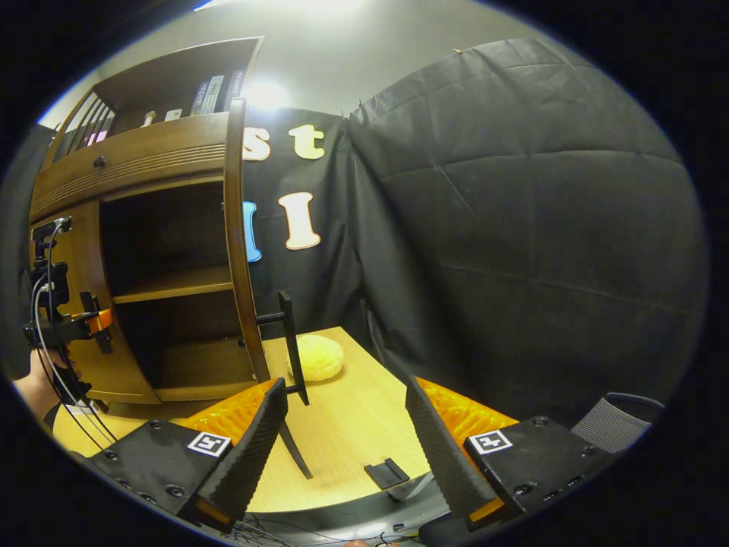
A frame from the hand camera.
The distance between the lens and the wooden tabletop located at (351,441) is forty-one centimetres.
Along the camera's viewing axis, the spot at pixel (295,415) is forty-nine centimetres out.
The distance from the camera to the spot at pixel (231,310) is seventy-four centimetres.
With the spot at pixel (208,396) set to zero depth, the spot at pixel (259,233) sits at sixty-two centimetres.
